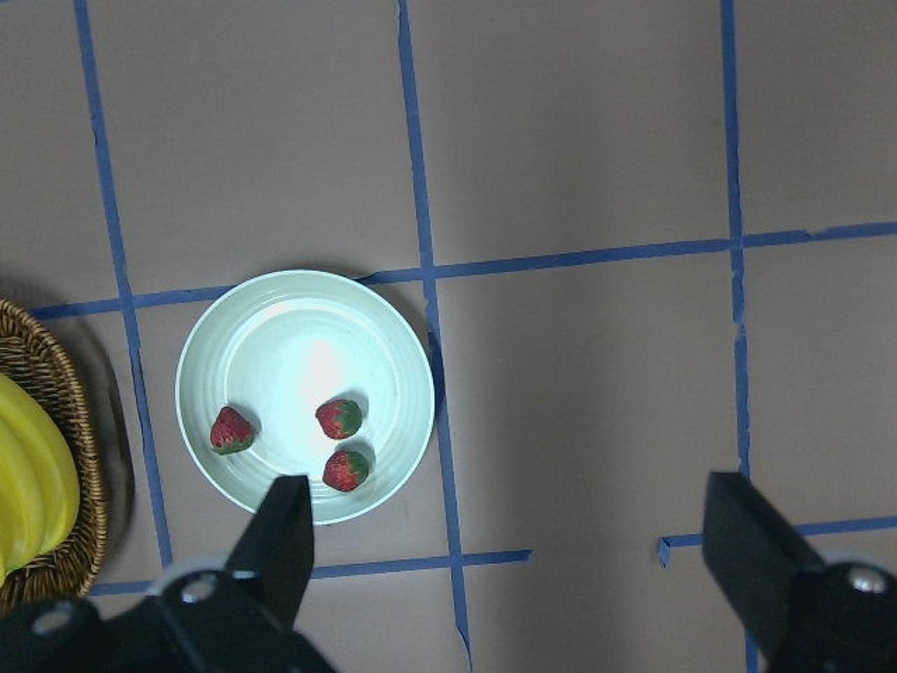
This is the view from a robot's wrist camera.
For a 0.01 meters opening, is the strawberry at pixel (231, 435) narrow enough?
No
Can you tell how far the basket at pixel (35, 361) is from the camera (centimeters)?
The camera is 50.2 centimeters from the basket at pixel (35, 361).
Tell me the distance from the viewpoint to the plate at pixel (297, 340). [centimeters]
The camera is 51.1 centimeters from the plate at pixel (297, 340).
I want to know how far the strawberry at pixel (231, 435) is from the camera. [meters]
Close to 0.495 meters.
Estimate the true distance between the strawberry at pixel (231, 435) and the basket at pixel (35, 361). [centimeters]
Best guess: 16.4 centimeters.
